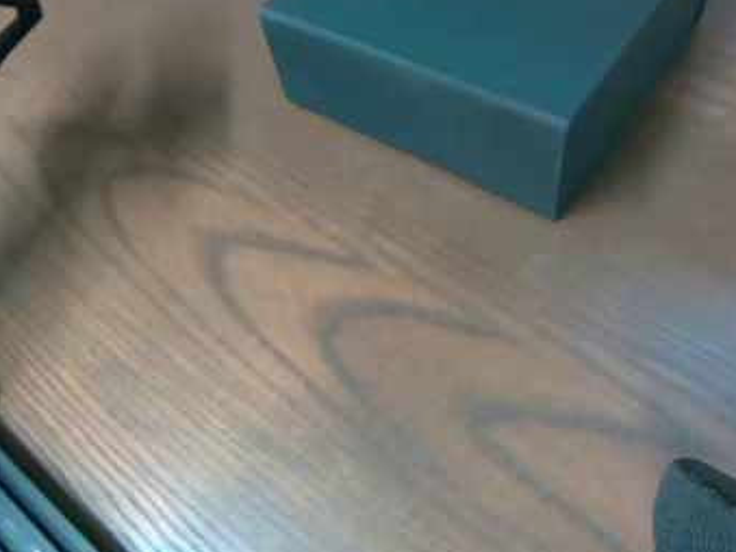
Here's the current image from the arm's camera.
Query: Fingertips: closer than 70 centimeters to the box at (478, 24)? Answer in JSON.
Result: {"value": true}
